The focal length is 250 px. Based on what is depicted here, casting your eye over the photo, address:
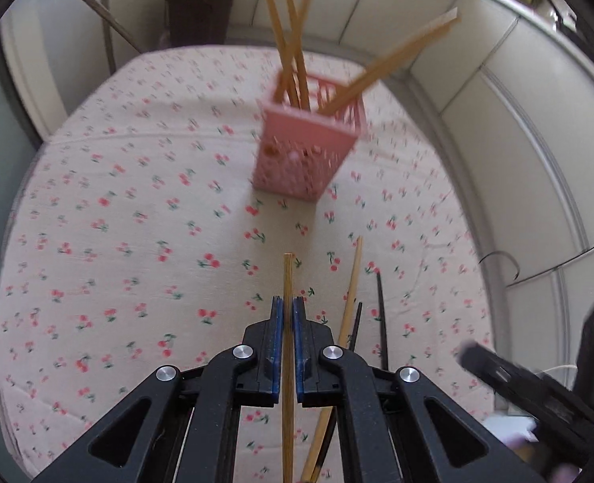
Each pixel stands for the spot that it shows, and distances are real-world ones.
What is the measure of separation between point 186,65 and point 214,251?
1.037 ft

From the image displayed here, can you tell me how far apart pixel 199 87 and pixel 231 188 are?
17.5 cm

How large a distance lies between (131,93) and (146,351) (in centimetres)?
33.5

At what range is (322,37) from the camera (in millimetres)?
837

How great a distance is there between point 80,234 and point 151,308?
0.11 metres

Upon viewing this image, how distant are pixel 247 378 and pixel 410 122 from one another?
0.45 m

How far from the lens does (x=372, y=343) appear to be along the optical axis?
0.20m

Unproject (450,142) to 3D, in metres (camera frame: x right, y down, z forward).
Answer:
(0.632, -0.407, 0.803)

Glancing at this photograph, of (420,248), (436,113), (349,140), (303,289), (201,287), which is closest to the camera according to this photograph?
(349,140)

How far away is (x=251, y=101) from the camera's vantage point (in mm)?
274

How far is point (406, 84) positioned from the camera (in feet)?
3.38

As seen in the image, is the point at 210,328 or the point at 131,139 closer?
the point at 210,328

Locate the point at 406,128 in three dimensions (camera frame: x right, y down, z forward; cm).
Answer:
(18.7, -19.0, 35.4)

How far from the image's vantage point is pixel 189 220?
203 millimetres

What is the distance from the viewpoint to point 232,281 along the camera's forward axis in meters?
0.20

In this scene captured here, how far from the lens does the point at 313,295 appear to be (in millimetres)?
209

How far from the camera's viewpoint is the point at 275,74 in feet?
0.54

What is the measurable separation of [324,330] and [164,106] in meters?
0.31

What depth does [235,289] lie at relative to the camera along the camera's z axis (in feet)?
0.63

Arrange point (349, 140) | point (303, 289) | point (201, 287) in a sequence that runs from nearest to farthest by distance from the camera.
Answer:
1. point (349, 140)
2. point (201, 287)
3. point (303, 289)

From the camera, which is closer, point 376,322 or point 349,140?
point 349,140

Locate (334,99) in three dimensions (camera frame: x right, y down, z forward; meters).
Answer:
(0.032, -0.116, 0.177)

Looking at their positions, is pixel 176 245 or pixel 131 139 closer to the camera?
pixel 176 245
